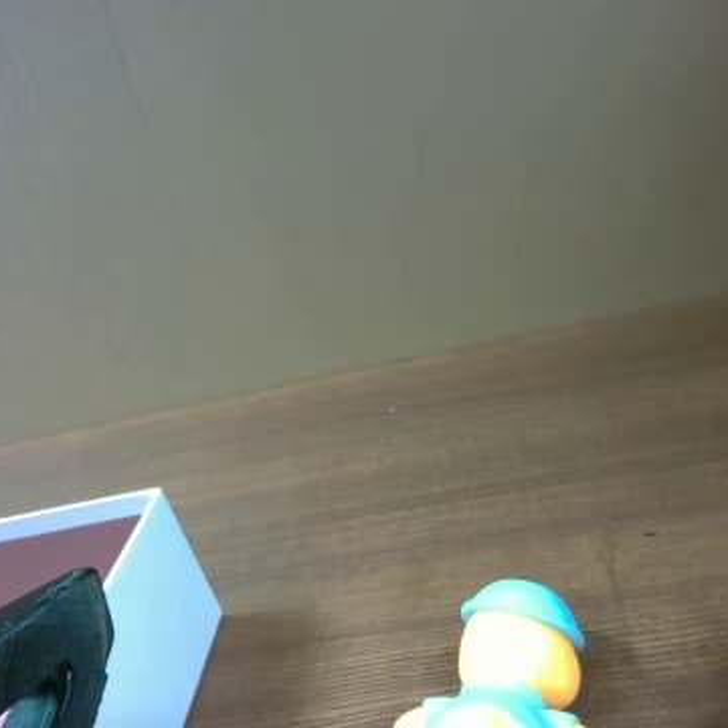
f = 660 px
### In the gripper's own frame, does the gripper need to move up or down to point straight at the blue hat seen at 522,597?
It's down.

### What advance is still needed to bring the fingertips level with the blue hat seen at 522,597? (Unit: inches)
Something like 6 in.

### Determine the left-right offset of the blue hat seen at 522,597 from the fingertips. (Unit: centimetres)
Estimate: 4 cm to the right.

